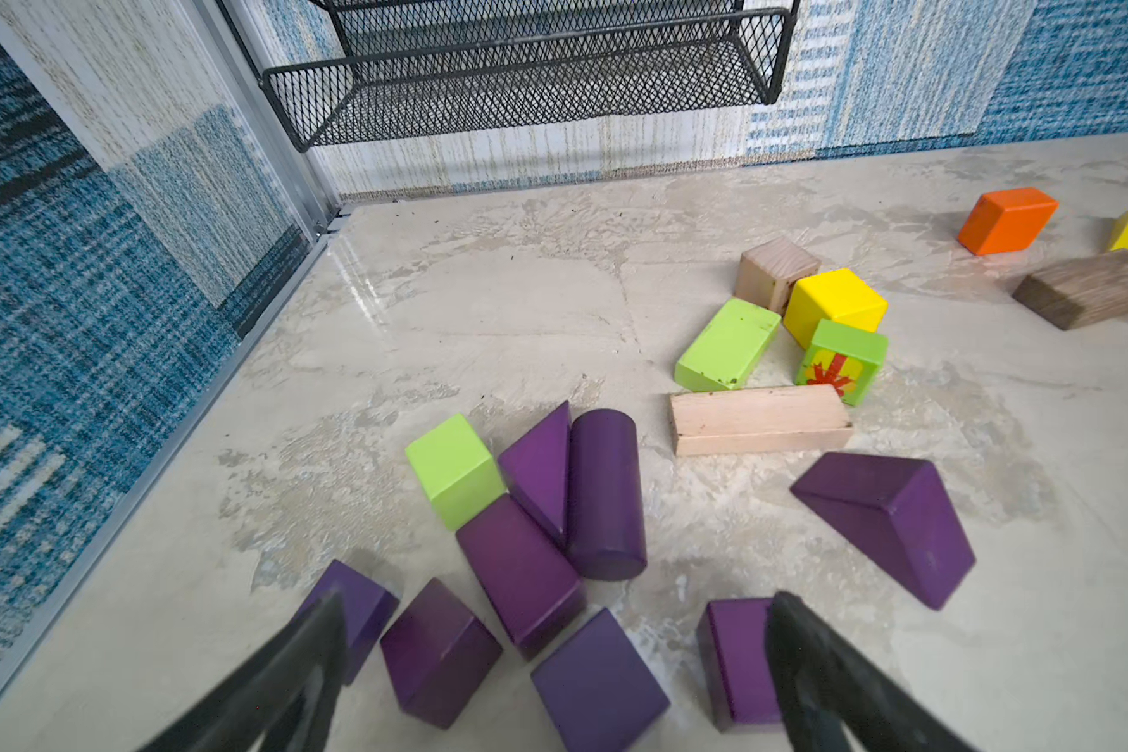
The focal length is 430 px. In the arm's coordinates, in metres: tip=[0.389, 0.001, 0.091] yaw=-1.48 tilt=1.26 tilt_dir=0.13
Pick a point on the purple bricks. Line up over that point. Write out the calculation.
Purple bricks: at (530, 573)
Where the gripper would land: (576, 662)
Gap right in the picture ~ -0.016 m
Gap up in the picture ~ 0.029 m
Picture right, in the arm's axes = (cos(yaw), sin(yaw)) = (cos(-1.48), sin(-1.48)) = (0.091, -0.996)
Picture up, in the arm's axes = (-sin(yaw), cos(yaw)) = (0.996, 0.091)
Move = gap right * picture right + gap up * picture up = -0.016 * (0.091, -0.996) + 0.029 * (0.996, 0.091) = (0.027, 0.019) m
New position = tip + move = (0.389, 0.001) + (0.027, 0.019) = (0.416, 0.020) m
Distance to move = sqrt(0.027**2 + 0.019**2) = 0.033 m
Already lined up (within 0.02 m)? 0.033 >= 0.02, so no
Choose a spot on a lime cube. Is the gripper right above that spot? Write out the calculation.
Lime cube: at (453, 470)
Where the gripper would land: (576, 662)
Gap right in the picture ~ -0.048 m
Gap up in the picture ~ 0.065 m
Picture right, in the arm's axes = (cos(yaw), sin(yaw)) = (cos(-1.48), sin(-1.48)) = (0.091, -0.996)
Picture up, in the arm's axes = (-sin(yaw), cos(yaw)) = (0.996, 0.091)
Move = gap right * picture right + gap up * picture up = -0.048 * (0.091, -0.996) + 0.065 * (0.996, 0.091) = (0.060, 0.054) m
New position = tip + move = (0.389, 0.001) + (0.060, 0.054) = (0.449, 0.055) m
Distance to move = sqrt(0.060**2 + 0.054**2) = 0.081 m
Lined up (within 0.02 m)? 0.081 >= 0.02, so no
